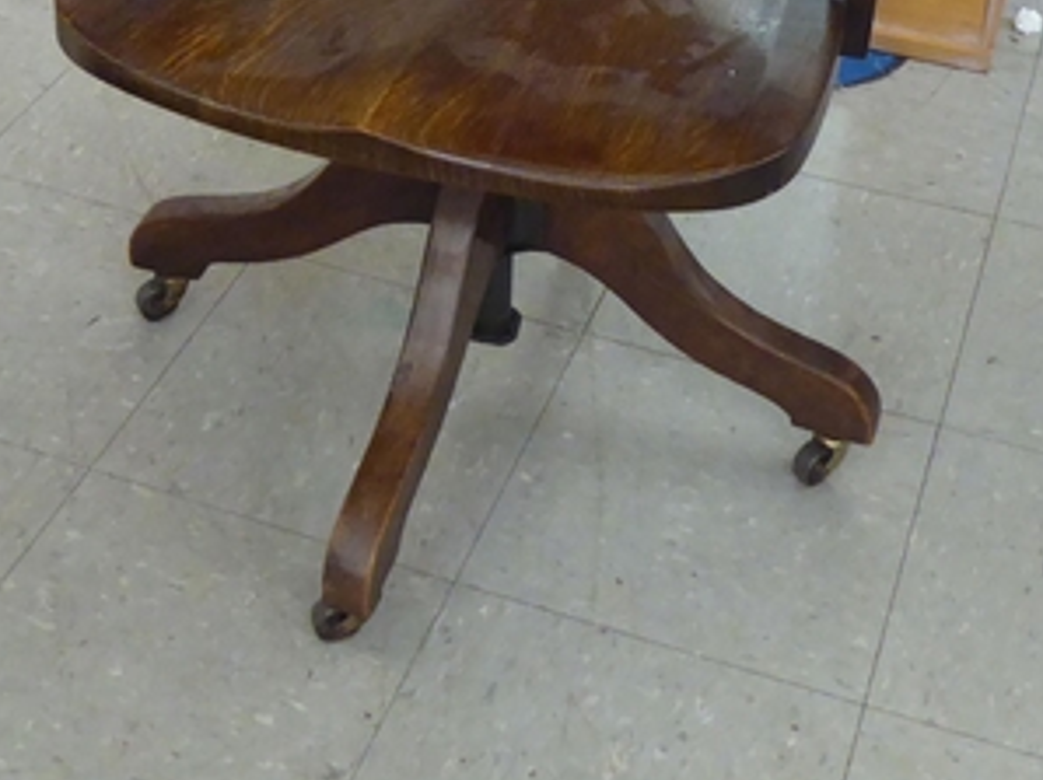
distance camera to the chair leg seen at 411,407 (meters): 1.96
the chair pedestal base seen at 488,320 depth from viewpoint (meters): 2.16
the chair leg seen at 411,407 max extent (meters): 0.31
